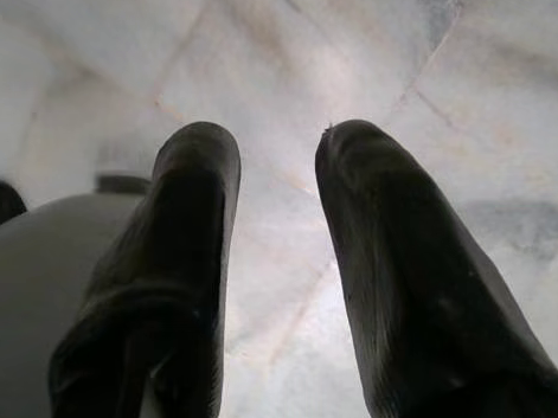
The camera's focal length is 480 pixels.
**In terms of depth, which comes first from the camera: the point at (38, 142) or the point at (506, 295)?**
the point at (506, 295)

**Where along the depth axis is the point at (175, 12), counting from the camera? Don't use digits.**
twenty-three inches

**Give the depth of the point at (540, 194) relative to the camera. Don't use digits.**
twenty-seven inches

**How far does the point at (378, 110) lie from the point of view of this shot? Don't use digits.**
twenty-five inches

**What depth would a depth sensor at the camera report for the point at (377, 30)? Don't use digits.**
twenty-four inches

**Give me the range from the camera to the point at (94, 169). Don't use digits.**
twenty-three inches

